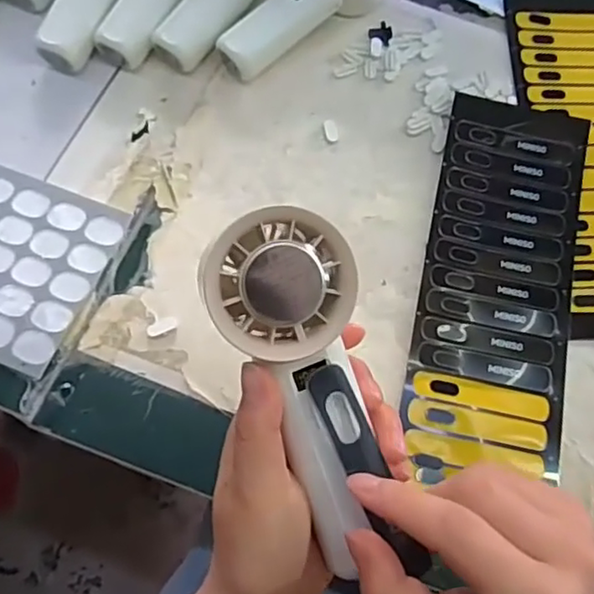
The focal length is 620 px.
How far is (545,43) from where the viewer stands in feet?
1.709

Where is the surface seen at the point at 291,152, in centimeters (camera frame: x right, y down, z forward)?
(-0.1, -11.1, 47.7)

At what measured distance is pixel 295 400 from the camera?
0.802 feet

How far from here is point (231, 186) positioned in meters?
0.465

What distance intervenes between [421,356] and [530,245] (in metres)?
0.118

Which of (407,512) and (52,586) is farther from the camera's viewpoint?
(52,586)

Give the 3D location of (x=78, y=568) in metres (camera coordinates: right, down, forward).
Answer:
(-0.354, 0.449, 1.066)

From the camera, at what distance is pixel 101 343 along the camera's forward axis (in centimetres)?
42.6

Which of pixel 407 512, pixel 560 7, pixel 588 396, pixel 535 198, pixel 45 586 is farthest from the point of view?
pixel 45 586

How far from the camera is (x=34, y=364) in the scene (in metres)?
0.421

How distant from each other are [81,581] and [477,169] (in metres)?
0.958

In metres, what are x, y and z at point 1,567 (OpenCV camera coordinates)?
(-0.479, 0.445, 1.070)

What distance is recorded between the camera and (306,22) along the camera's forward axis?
0.499 metres

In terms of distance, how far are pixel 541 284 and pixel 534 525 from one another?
0.252 meters

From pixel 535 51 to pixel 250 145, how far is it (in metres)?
0.258

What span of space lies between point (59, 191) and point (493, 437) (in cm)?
35.0

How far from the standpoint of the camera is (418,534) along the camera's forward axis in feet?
0.696

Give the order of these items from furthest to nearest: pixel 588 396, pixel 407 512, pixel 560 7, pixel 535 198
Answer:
pixel 560 7 → pixel 535 198 → pixel 588 396 → pixel 407 512

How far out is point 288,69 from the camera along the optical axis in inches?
19.72

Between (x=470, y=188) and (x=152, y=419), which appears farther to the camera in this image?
(x=470, y=188)

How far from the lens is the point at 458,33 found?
521mm

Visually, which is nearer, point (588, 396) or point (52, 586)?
point (588, 396)

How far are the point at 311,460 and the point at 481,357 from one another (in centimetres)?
20.5
